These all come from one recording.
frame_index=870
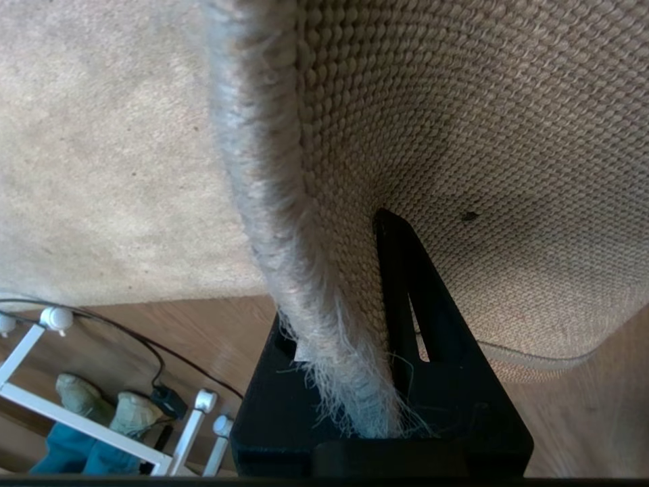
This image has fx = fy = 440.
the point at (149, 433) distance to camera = 1.10 m
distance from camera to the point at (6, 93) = 0.40 m
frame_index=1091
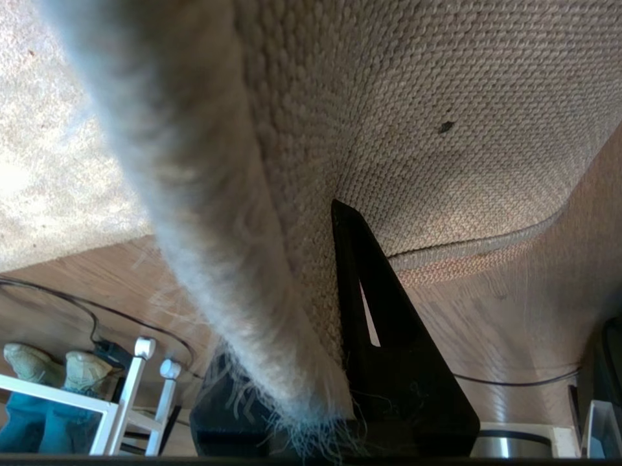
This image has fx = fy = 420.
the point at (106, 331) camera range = 0.84 m
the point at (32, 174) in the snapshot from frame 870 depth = 0.49 m
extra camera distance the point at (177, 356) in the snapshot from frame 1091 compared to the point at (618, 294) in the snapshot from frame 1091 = 0.42 m
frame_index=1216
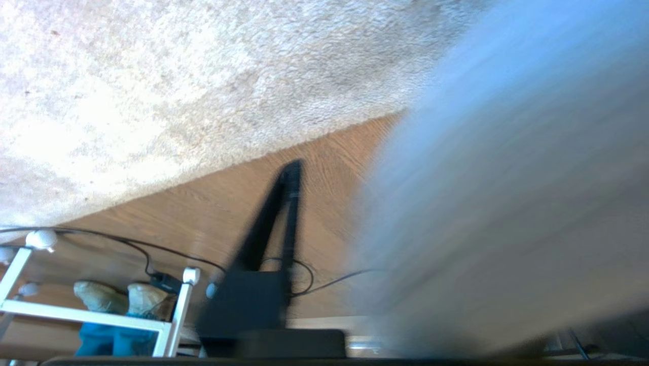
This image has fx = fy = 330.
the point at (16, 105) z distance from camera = 0.36 m
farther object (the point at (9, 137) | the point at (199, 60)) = the point at (9, 137)
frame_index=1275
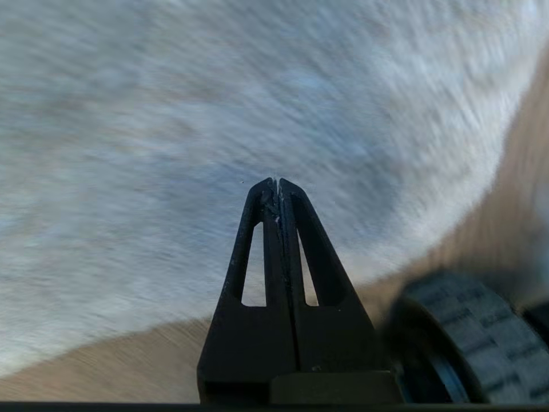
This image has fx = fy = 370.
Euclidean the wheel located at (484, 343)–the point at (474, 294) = 0.03 m
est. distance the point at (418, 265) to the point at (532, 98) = 0.13 m
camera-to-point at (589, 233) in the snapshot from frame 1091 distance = 0.39 m
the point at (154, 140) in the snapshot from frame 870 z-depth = 0.40 m
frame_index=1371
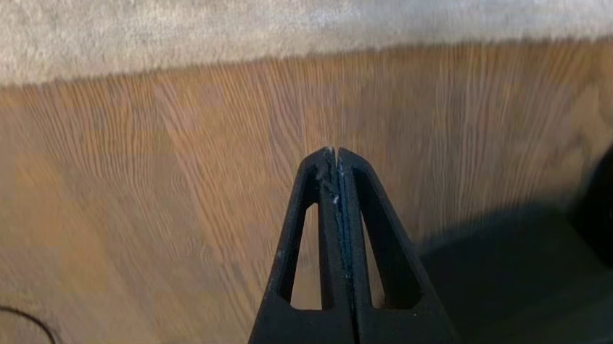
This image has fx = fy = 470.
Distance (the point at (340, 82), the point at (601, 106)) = 0.25 m
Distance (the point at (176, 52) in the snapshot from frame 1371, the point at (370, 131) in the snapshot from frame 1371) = 0.19 m
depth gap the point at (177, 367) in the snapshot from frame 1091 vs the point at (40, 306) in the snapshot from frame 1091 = 0.15 m
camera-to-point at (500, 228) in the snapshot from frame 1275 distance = 0.29 m
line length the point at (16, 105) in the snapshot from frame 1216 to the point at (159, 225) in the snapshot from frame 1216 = 0.32 m
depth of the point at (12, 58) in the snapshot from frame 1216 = 0.30 m
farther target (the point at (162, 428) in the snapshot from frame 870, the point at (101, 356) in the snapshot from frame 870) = the point at (162, 428) in the snapshot from frame 870
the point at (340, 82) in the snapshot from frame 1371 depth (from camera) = 0.41 m
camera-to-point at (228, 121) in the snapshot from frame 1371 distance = 0.44 m
